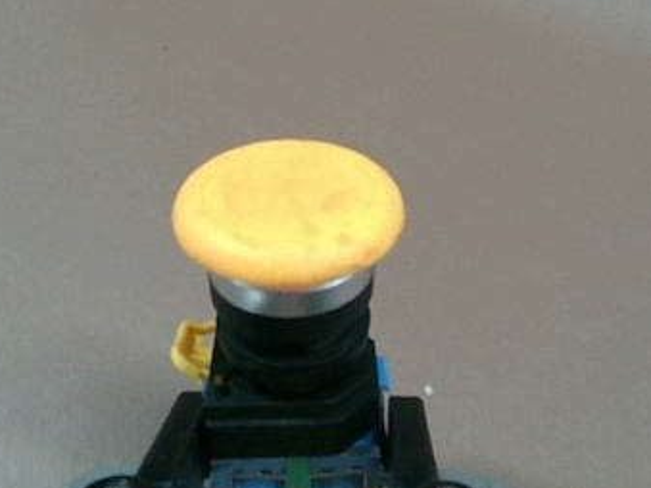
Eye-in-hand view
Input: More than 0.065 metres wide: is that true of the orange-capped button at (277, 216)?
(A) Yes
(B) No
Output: B
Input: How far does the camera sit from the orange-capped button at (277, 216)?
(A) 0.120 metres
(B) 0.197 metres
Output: A
